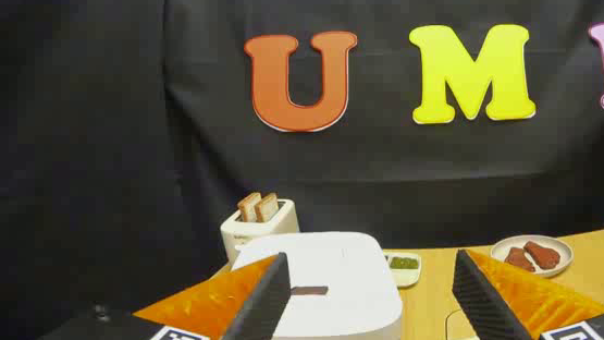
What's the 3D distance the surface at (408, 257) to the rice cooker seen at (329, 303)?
Approx. 428 millimeters.

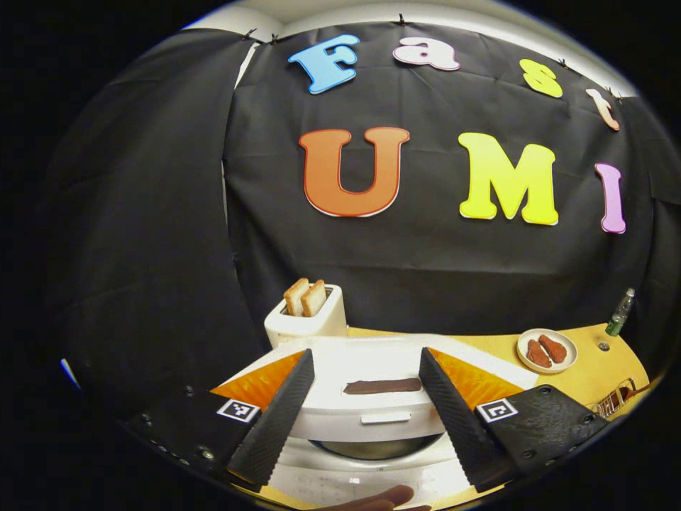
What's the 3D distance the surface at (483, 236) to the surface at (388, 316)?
Approx. 377 millimeters.

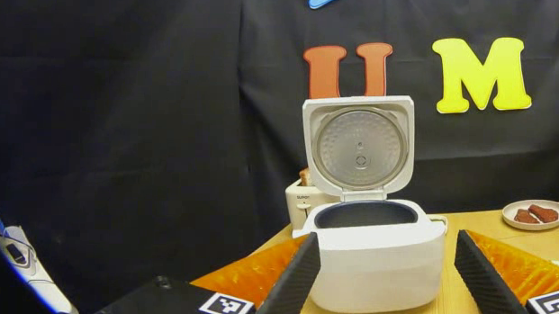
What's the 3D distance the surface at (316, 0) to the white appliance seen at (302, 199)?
Approx. 800 millimeters.

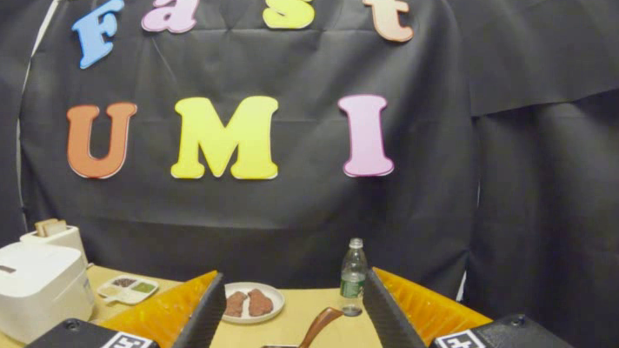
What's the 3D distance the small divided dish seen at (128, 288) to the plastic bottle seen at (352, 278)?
Approx. 628 millimeters.

